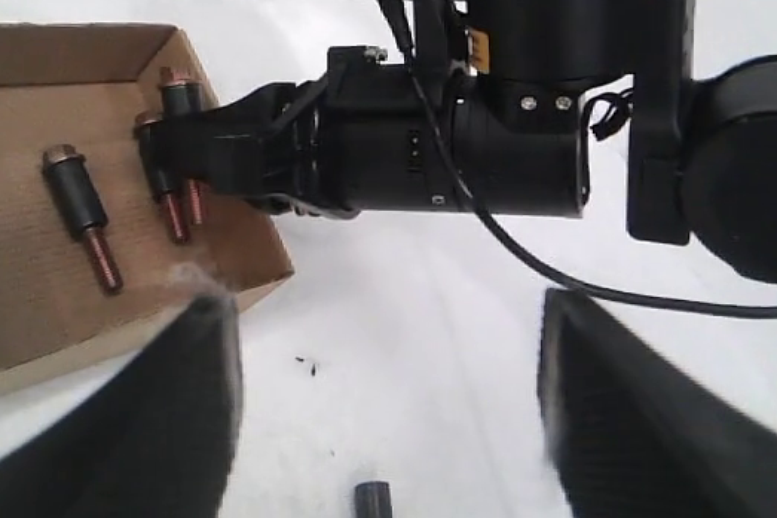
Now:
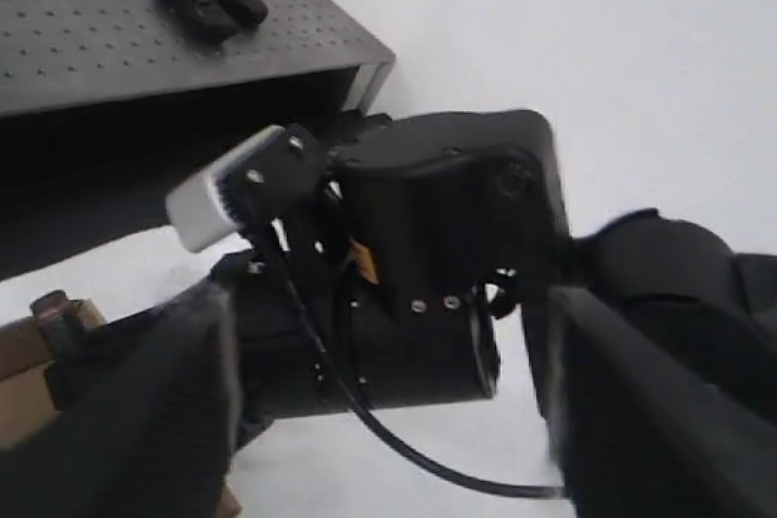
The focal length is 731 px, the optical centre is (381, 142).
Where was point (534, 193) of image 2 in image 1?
moved
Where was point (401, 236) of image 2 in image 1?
moved
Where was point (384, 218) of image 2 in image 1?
moved
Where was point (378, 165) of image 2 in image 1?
moved
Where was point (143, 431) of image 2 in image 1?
on the gripper
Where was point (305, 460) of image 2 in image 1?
[347, 255]
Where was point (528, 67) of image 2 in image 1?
out of view
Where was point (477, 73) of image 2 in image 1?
out of view
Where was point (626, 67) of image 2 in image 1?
out of view
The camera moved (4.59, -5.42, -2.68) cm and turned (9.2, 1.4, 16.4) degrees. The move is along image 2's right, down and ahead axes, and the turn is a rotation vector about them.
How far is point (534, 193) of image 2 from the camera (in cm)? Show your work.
In image 1: it moved, so can't triangulate
Estimated depth ≈ 25.3 cm
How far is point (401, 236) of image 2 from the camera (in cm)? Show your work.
In image 1: it moved, so can't triangulate
Estimated depth ≈ 26.0 cm
